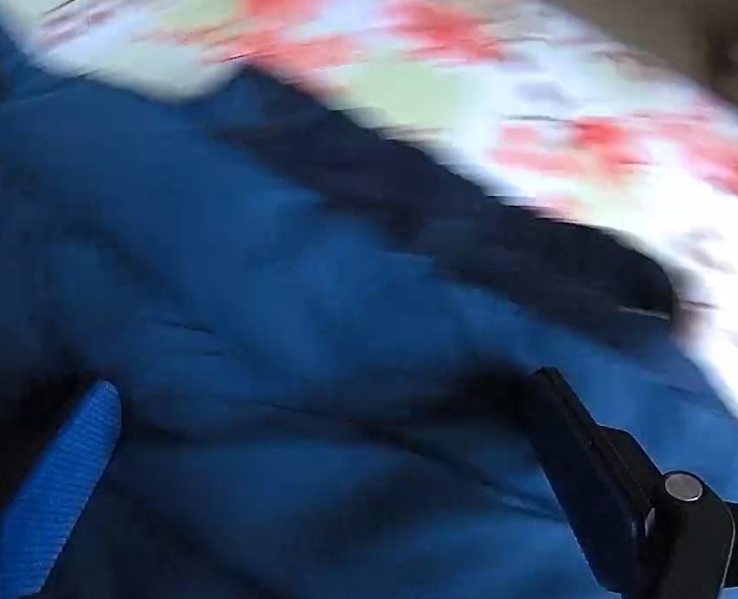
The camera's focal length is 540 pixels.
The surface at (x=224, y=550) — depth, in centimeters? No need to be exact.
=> around 10 cm
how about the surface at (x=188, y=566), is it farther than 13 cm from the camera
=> no
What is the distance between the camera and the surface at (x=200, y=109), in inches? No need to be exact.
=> around 7 in
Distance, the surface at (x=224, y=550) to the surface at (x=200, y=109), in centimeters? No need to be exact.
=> around 14 cm
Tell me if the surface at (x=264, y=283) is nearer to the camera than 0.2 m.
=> yes
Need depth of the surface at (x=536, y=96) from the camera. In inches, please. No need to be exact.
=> around 11 in
